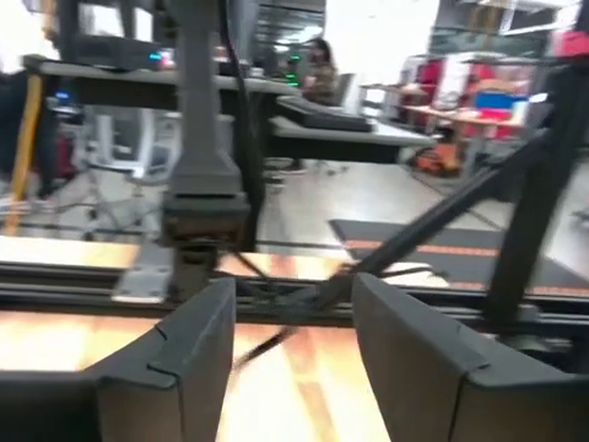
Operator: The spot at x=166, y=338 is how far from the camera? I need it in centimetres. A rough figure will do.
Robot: Around 7 centimetres
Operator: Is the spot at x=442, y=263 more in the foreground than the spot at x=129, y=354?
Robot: Nope
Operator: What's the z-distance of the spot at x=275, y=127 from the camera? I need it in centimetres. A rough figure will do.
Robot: Around 81 centimetres
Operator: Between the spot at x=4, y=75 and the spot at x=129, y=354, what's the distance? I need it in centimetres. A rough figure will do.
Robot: Around 259 centimetres
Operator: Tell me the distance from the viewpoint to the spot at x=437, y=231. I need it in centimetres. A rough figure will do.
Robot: Around 43 centimetres
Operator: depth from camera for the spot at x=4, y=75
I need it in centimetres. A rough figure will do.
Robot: Around 199 centimetres
